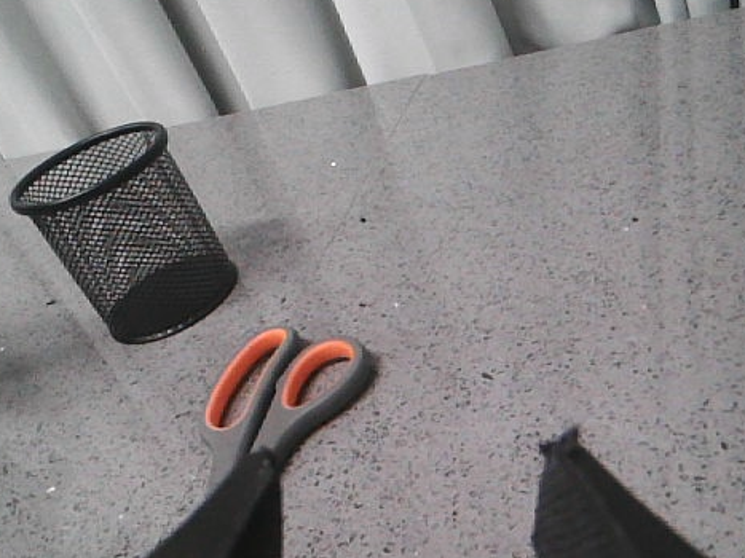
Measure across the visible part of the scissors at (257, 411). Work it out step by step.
True span ≈ 7.6 cm
Endpoints: (212, 455), (335, 338)
Span in the image = sqrt((335 - 212)^2 + (455 - 338)^2) = 170 px
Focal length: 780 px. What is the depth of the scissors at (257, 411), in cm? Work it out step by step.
Depth = focal length * true span / span in the image = 780 * 7.6 / 170 = 34.9 cm
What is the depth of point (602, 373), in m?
0.31
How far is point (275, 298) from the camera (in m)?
0.44
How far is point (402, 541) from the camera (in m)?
0.28
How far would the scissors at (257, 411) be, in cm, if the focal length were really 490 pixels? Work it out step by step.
Depth = focal length * true span / span in the image = 490 * 7.6 / 170 = 21.9 cm
